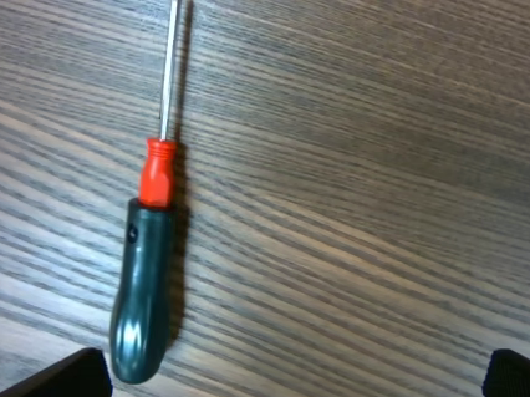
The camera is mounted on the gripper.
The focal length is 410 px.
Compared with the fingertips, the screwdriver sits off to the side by 5.8 centimeters left.
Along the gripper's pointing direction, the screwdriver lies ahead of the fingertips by 5.0 centimeters.
